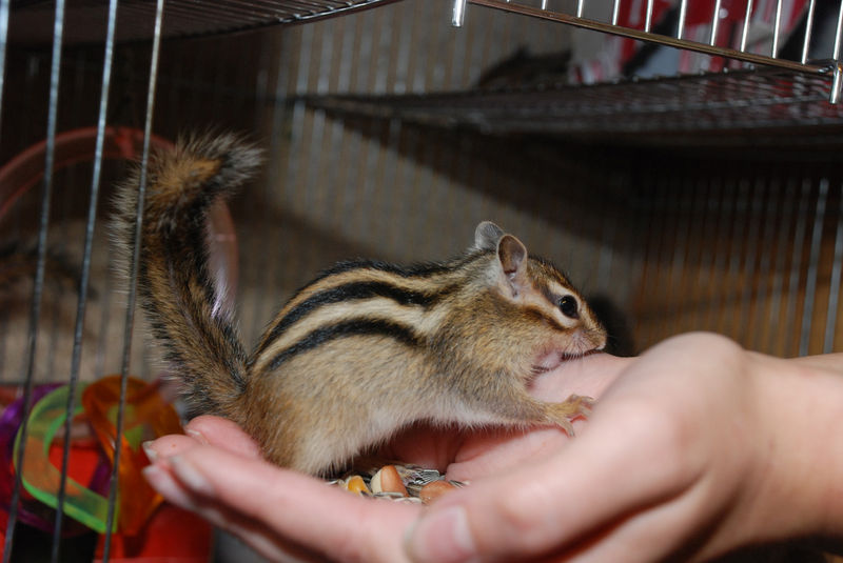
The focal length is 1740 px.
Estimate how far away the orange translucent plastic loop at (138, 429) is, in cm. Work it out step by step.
Edge pixels: (96, 380), (137, 533)
Real span ~ 5.2 cm
Span in pixels = sqrt((137 - 96)**2 + (533 - 380)**2) = 158 px
Distance from the camera = focal length * real span / span in pixels = 1740 * 5.2 / 158 = 57.3 cm
